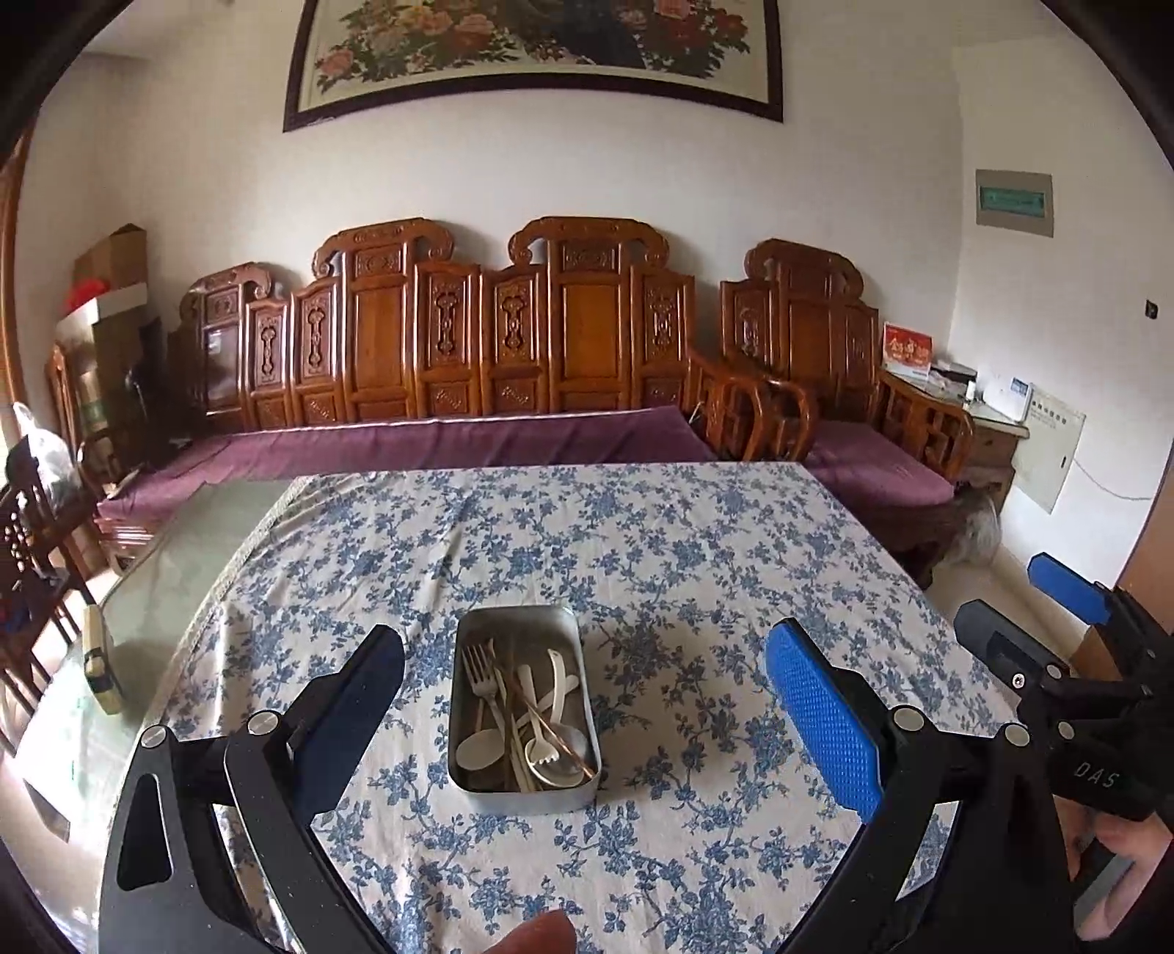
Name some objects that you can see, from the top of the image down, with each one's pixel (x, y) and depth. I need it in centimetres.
- wooden sofa: [392, 332]; 132.8 cm
- wooden sofa: [895, 454]; 123.3 cm
- metal fork: [481, 675]; 42.9 cm
- metal spoon: [562, 773]; 32.1 cm
- blue floral tablecloth: [711, 828]; 29.7 cm

